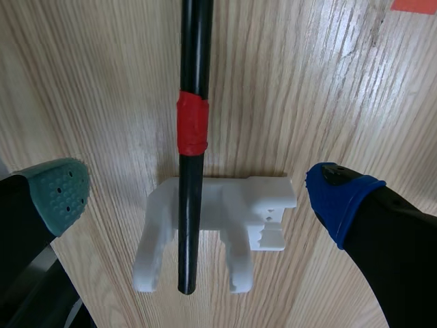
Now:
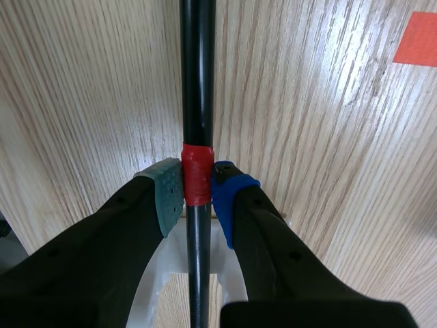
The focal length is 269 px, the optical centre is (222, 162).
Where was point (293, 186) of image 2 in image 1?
[293, 143]
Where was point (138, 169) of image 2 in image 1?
[142, 126]
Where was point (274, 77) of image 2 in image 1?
[275, 26]
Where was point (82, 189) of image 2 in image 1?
[87, 147]
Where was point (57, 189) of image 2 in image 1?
[62, 147]
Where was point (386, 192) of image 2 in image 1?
[384, 150]
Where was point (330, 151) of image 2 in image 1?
[330, 105]
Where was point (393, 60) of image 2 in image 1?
[391, 7]
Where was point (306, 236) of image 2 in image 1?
[306, 198]
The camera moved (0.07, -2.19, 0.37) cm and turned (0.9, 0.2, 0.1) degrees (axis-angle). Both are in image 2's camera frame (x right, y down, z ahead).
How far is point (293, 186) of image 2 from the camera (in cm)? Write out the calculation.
In image 1: (293, 143)
Lens distortion: small
Corrected for the turn = (293, 143) rotated by (-0.9, -0.2, -0.1) degrees = (292, 147)
Shift in y = 147 − 186 = -39 px
Pixels from centre = 147 − 162 = -15 px
Depth = (focal length × move down − pixels from centre × move ahead) ÷ shift = (269 × (-2.19) − (-15) × 0.37) ÷ (-39) = (-589.11 − (-5.55)) ÷ (-39) = -583.56 ÷ (-39) = 15.0 cm
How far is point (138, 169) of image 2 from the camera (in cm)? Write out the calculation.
In image 1: (142, 126)
Lens distortion: small
Corrected for the turn = (142, 126) rotated by (-0.9, -0.2, -0.1) degrees = (141, 130)
Shift in y = 130 − 169 = -39 px
Pixels from centre = 130 − 162 = -32 px
Depth = (focal length × move down − pixels from centre × move ahead) ÷ shift = (269 × (-2.19) − (-32) × 0.37) ÷ (-39) = (-589.11 − (-11.84)) ÷ (-39) = -577.27 ÷ (-39) = 14.8 cm
